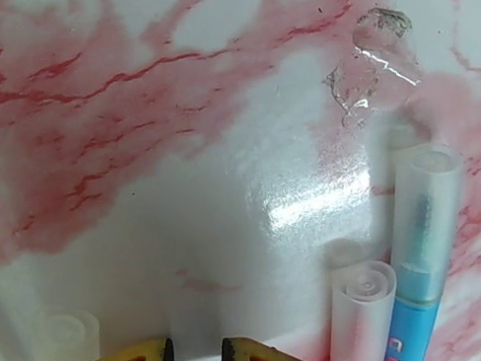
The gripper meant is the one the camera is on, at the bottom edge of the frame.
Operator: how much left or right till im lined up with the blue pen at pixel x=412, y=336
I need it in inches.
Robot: Right by 2.1 in.
